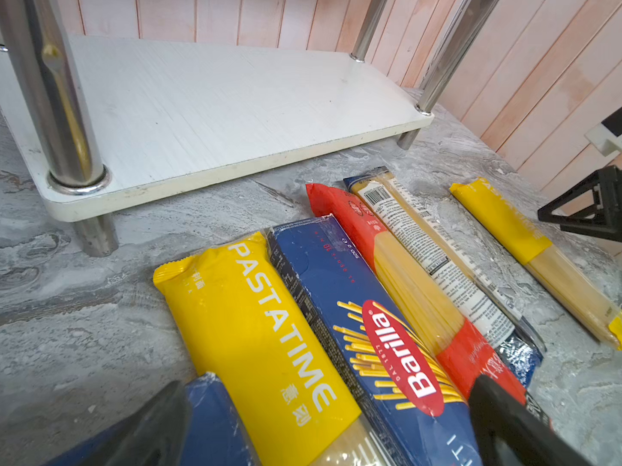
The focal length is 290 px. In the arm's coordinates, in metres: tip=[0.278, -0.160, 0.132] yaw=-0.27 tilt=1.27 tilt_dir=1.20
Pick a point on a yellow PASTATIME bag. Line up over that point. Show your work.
Yellow PASTATIME bag: pixel (249, 337)
Going straight down, the gripper lands at: (272, 454)
Error right in the image: about -0.023 m
Error up in the image: about 0.057 m
Image right, in the arm's axes = (cos(yaw), sin(yaw)) = (cos(-0.27), sin(-0.27)) = (0.964, -0.267)
Image up, in the arm's axes = (-sin(yaw), cos(yaw)) = (0.267, 0.964)
Move = error right * image right + error up * image up = -0.023 * (0.964, -0.267) + 0.057 * (0.267, 0.964) = (-0.007, 0.061) m
Target = tip + move = (0.278, -0.160) + (-0.007, 0.061) = (0.271, -0.099) m
Distance to move = sqrt((-0.007)^2 + 0.061^2) = 0.061 m
Lined up already (within 0.02 m)? 0.061 >= 0.02, so no
